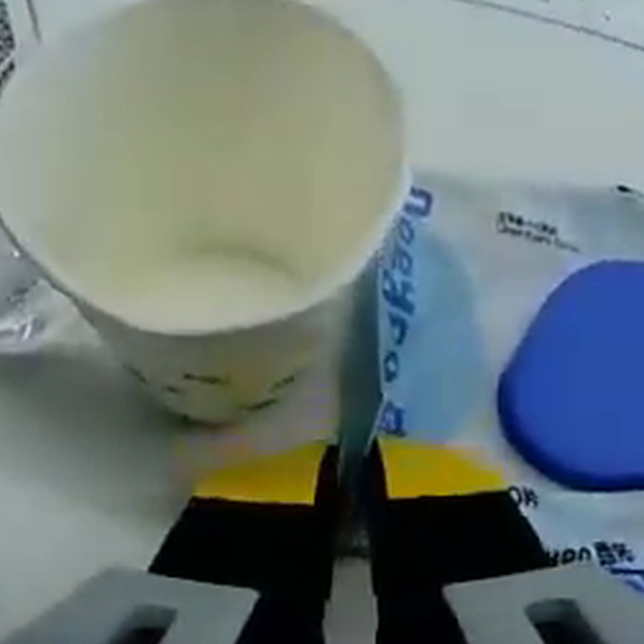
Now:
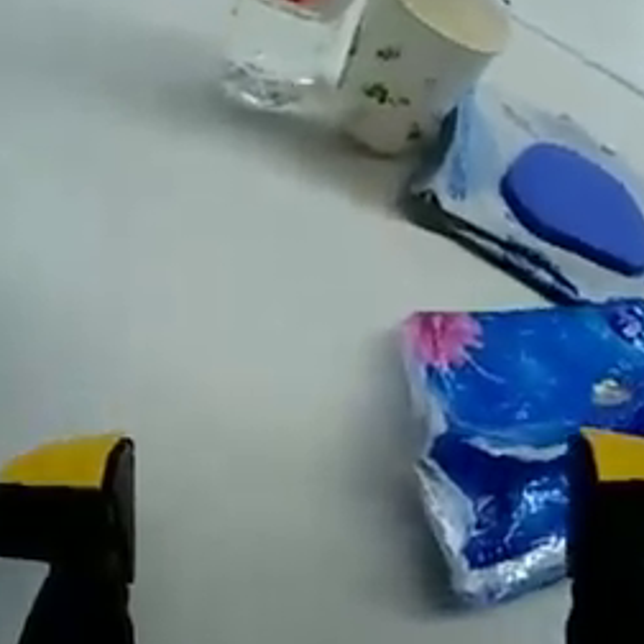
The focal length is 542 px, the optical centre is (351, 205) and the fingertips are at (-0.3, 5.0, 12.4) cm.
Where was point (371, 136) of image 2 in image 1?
[189, 407]
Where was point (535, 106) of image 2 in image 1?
[567, 186]
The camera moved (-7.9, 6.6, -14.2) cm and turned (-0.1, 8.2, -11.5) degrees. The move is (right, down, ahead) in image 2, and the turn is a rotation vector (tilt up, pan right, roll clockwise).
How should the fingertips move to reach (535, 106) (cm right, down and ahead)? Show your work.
Match in image 1: (567, 186)
Lens distortion: small
With the camera's turn undone = (567, 186) rotated by (0.1, -8.2, 11.5) degrees = (481, 220)
Disparity in y = 220 − 106 = 114 px
Pixels from centre = 220 − 205 = 15 px
Depth = (focal length × move down − pixels from centre × move ahead) / disparity = (542 × 6.6 − 15 × (-14.2)) / 114 = (3577.2 − (-213)) / 114 = 3790.2 / 114 = 33.2 cm
Right of the camera ≈ 11.9 cm
Down from the camera ≈ -6.4 cm
From the fingertips = (right, down, depth) − fingertips = (11.9, -6.4, 33.2) − (-0.3, 5.0, 12.4) = (12.2, -11.4, 20.8) cm
Between the fingers? no
